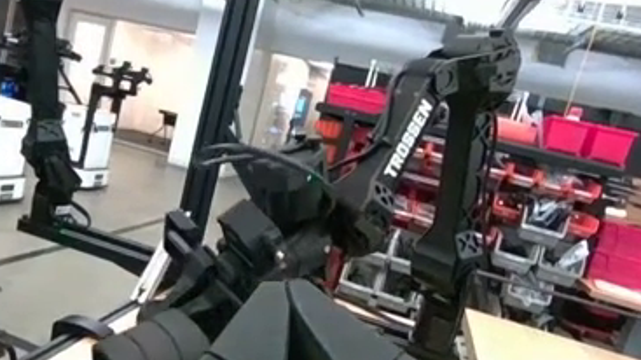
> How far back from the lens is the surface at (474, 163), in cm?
72.1
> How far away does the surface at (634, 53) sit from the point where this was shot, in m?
4.167
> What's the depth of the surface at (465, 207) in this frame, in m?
0.727
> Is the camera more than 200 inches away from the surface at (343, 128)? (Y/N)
N.
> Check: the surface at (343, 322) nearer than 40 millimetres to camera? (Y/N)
N.
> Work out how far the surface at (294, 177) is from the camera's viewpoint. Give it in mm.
539
